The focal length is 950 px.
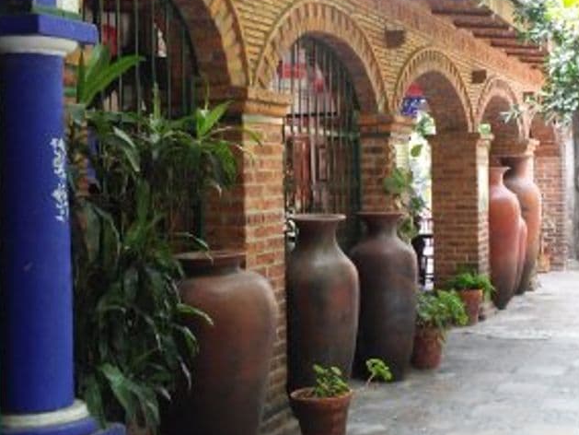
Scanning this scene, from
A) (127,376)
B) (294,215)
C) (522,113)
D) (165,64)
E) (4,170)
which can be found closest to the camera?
(4,170)

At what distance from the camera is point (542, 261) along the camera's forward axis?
46.1ft

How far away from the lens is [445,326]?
7073mm

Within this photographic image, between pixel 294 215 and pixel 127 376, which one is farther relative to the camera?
pixel 294 215

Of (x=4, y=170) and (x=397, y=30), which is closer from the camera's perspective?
(x=4, y=170)

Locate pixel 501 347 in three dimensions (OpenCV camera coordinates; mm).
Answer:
(1765, 1087, 7837)

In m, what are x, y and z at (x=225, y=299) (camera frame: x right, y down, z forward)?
(-0.28, 0.37, 4.27)

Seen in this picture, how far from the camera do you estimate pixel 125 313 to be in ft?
11.6

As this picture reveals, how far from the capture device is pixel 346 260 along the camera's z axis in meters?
5.64

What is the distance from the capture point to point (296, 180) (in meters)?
7.07

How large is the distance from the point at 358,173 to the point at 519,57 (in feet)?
17.8

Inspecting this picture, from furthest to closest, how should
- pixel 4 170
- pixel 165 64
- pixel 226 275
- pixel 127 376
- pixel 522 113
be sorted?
pixel 522 113
pixel 165 64
pixel 226 275
pixel 127 376
pixel 4 170

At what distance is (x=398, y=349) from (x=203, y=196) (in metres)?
2.42

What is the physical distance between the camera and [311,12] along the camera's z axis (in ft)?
19.4

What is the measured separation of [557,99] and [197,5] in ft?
17.7

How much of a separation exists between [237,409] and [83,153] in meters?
1.45

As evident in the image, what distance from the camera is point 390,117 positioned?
23.6ft

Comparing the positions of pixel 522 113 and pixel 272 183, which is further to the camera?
pixel 522 113

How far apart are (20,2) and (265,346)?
209cm

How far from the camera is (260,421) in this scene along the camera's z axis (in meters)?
4.76

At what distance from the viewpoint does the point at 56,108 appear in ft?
9.71

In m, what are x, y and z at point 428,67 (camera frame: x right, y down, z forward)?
(1.22, -1.31, 8.24)

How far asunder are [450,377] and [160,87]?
3.02m
